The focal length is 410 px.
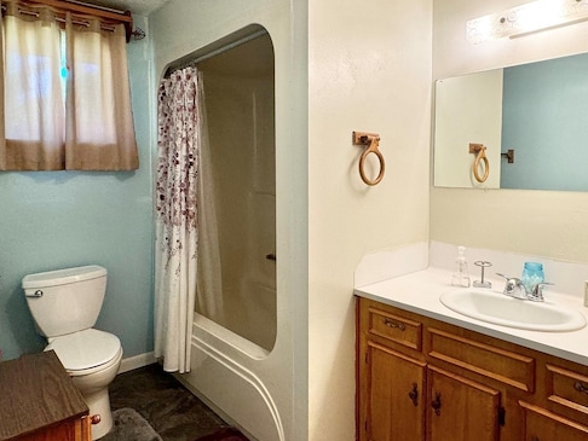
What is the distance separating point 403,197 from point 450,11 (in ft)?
3.23

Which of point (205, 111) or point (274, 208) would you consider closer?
point (205, 111)

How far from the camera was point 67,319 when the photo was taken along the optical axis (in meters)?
2.31

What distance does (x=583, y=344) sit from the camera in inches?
50.0

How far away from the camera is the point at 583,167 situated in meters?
1.64

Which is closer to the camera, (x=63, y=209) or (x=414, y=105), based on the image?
(x=414, y=105)

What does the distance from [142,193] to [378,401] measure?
195 cm

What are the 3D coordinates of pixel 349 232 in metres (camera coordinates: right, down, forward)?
(0.24, 0.05, 1.80)

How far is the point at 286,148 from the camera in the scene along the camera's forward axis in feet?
5.70

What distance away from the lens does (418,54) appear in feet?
6.64

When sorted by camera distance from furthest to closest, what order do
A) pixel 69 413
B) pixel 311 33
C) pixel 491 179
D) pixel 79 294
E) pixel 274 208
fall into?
pixel 274 208, pixel 79 294, pixel 491 179, pixel 311 33, pixel 69 413

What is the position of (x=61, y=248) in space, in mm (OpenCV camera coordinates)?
(-1417, 163, 2509)

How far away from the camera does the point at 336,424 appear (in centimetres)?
185

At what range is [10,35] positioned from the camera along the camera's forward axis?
2.14 meters

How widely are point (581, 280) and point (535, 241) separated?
0.23 m

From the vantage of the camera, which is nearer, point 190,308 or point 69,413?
point 69,413

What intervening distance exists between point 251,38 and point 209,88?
2.55 ft

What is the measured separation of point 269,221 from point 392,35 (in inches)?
62.1

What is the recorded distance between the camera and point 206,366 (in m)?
2.34

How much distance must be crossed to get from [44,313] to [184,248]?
0.81m

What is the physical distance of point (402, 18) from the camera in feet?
6.29

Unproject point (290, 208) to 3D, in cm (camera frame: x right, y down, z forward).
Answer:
(-1, -6, 174)

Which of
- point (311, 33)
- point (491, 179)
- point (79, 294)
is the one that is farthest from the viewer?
point (79, 294)
